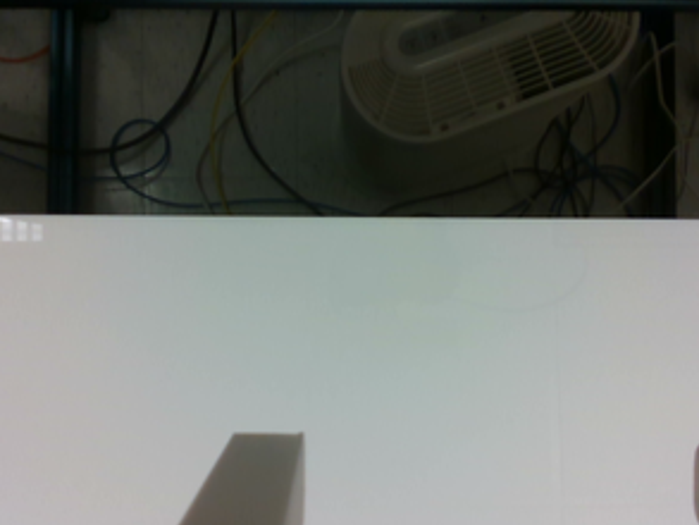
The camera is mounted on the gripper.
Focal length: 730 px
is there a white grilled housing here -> Yep.
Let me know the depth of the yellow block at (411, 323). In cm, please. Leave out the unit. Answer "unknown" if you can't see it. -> unknown
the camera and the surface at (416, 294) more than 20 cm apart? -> Yep.
